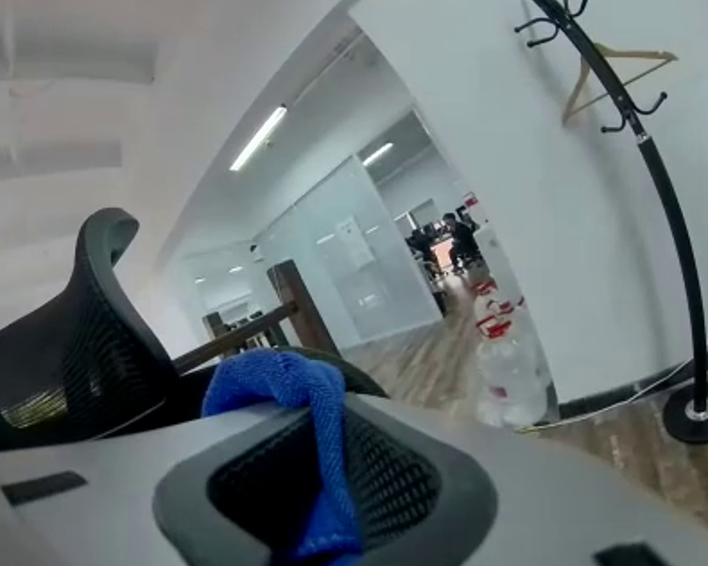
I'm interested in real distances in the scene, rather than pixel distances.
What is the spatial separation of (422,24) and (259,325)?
164.4 centimetres

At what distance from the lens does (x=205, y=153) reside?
1.663 m

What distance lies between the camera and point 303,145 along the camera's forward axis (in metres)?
3.245

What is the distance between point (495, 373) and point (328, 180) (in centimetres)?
307.2

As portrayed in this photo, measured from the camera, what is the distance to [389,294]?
3.516 metres

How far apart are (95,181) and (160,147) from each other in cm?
154.1

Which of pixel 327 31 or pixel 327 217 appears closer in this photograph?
pixel 327 31

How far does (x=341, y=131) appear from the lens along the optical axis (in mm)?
3032

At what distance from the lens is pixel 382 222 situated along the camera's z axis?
3282 millimetres

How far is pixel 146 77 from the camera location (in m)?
1.705

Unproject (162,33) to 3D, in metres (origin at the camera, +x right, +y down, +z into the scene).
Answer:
(-1.619, -2.142, 1.436)

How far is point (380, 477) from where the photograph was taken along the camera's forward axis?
0.079 meters

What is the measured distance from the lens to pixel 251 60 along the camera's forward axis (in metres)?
1.223

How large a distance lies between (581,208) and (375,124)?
268.0 centimetres

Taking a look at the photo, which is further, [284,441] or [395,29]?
[395,29]

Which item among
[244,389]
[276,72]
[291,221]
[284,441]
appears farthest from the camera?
[291,221]

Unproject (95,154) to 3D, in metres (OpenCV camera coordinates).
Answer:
(-2.972, -1.448, 2.138)

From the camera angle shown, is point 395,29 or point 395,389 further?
point 395,389

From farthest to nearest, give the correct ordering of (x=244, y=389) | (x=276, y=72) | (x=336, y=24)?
1. (x=276, y=72)
2. (x=336, y=24)
3. (x=244, y=389)

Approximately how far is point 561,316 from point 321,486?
119.6cm

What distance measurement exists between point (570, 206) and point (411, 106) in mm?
2463

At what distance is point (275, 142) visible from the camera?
302.4 centimetres

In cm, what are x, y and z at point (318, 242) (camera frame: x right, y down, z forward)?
(-51.4, -58.2, 384.7)
